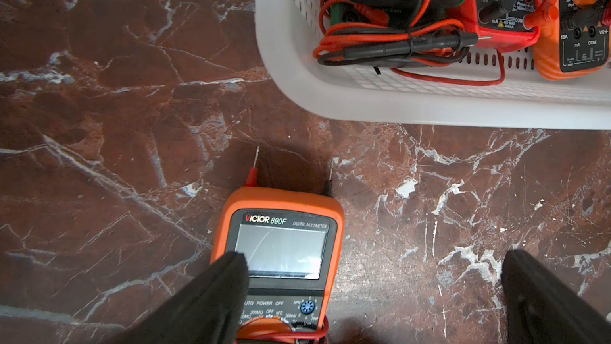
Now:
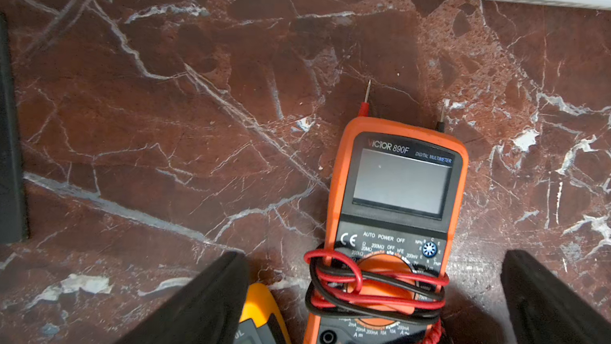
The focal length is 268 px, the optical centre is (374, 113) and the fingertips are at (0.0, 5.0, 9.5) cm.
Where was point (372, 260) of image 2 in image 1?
[251, 326]
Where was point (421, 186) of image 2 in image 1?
[299, 251]
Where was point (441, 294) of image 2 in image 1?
out of view
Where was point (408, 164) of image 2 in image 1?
[285, 234]
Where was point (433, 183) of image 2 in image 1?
[310, 247]
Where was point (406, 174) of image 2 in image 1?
[283, 243]
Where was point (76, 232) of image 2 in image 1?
out of view
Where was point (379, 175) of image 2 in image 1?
[257, 247]
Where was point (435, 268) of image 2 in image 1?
[313, 323]
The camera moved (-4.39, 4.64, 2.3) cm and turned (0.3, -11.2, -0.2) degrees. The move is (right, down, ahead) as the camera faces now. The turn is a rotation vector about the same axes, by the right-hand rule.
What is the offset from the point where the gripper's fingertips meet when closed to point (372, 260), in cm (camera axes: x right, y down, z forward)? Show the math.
Match in image 1: (251, 326)
Lens distortion: small
Without the rotation = (251, 326) rotated by (-0.3, 11.2, 0.2) degrees = (309, 314)
Shift in x = 309 - 372 = -63 px
Pixels from centre = 309 - 374 = -65 px
Depth = (focal length · move right - pixels from centre · move ahead) / shift = (268 · (-4.39) - (-65) · 2.3) / (-63) = (-1176.52 - (-149.5)) / (-63) = -1027.02 / (-63) = 16.3 cm
Right of the camera ≈ -0.1 cm
Down from the camera ≈ 8.4 cm
From the fingertips = (right, down, depth) - fingertips = (-0.1, 8.4, 16.3) - (0.0, 5.0, 9.5) = (-0.1, 3.4, 6.8) cm
Between the fingers? no
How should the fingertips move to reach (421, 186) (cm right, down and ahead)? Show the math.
Match in image 1: (299, 251)
Lens distortion: small
Without the rotation = (299, 251) rotated by (-0.3, 11.2, 0.2) degrees = (353, 248)
Shift in x = 353 - 421 = -68 px
Pixels from centre = 353 - 374 = -21 px
Depth = (focal length · move right - pixels from centre · move ahead) / shift = (268 · (-4.39) - (-21) · 2.3) / (-68) = (-1176.52 - (-48.3)) / (-68) = -1128.22 / (-68) = 16.6 cm
Right of the camera ≈ 3.0 cm
Down from the camera ≈ 4.2 cm
From the fingertips = (right, down, depth) - fingertips = (3.0, 4.2, 16.6) - (0.0, 5.0, 9.5) = (3.0, -0.8, 7.1) cm
Between the fingers? no
